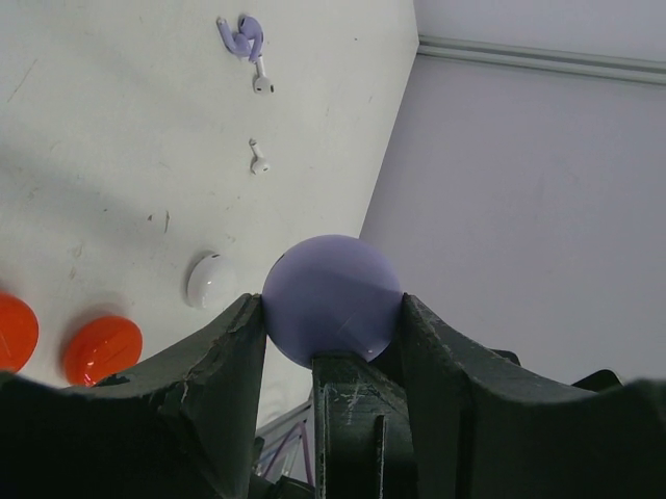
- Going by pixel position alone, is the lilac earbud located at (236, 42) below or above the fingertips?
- above
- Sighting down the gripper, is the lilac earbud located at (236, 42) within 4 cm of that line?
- no
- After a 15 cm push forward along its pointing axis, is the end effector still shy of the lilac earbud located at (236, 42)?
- yes
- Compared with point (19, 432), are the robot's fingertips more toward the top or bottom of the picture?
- top
